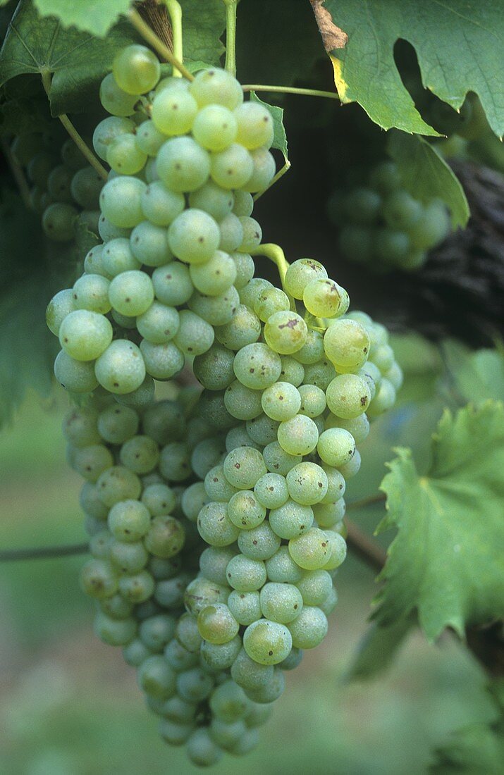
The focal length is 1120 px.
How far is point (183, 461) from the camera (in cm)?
35.1
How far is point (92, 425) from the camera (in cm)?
35.9
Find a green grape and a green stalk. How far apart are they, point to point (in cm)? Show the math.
Green grape: at (194, 237), depth ~ 27.8 cm
Green stalk: at (75, 132), depth ~ 31.5 cm
Offset in the image plane ~ 4.9 cm
Depth offset = 31.5 - 27.8 = 3.7 cm
Straight-line distance = sqrt(offset in the image plane**2 + depth offset**2) = sqrt(4.9**2 + 3.7**2) = 6.1 cm
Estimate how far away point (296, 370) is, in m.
0.311
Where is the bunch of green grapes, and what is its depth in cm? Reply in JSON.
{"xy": [242, 404], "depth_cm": 30.9}
